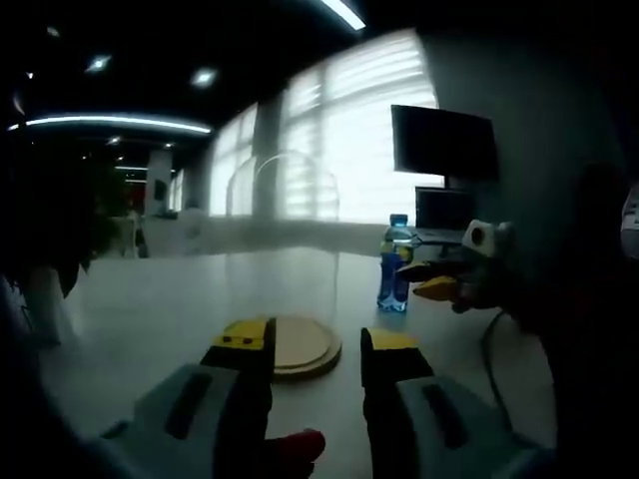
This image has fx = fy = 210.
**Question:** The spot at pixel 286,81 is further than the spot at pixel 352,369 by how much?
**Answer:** 217.1 cm

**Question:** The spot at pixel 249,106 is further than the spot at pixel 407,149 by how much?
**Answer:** 203.6 cm

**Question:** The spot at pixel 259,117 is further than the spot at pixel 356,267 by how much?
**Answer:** 190.9 cm

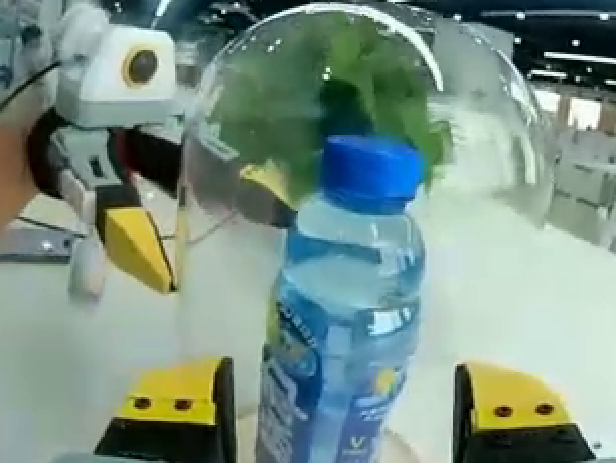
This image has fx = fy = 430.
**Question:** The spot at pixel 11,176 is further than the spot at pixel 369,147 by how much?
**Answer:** 10.0 cm

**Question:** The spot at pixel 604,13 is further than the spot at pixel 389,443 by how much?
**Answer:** 319.5 cm

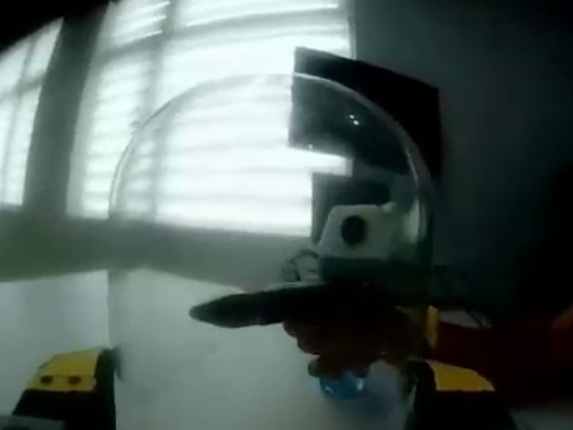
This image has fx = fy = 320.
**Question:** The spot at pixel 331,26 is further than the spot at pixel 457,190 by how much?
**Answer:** 27.4 cm

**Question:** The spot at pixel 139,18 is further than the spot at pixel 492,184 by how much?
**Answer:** 64.5 cm

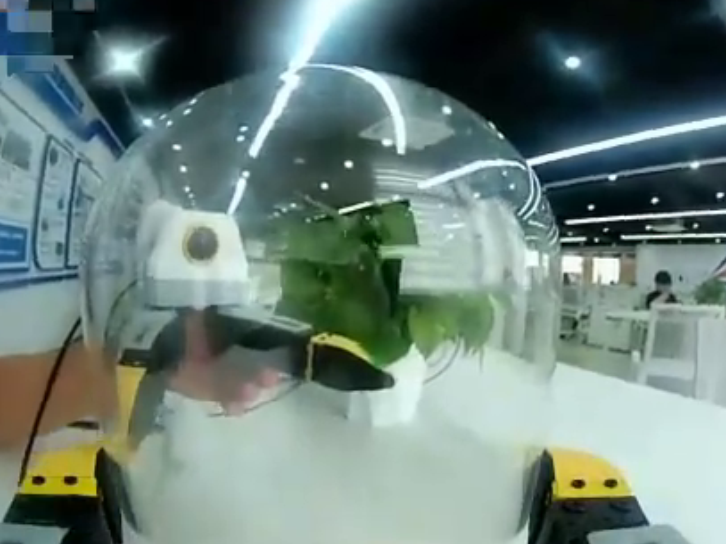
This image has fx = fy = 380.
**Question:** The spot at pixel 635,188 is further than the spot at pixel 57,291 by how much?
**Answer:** 157.0 cm

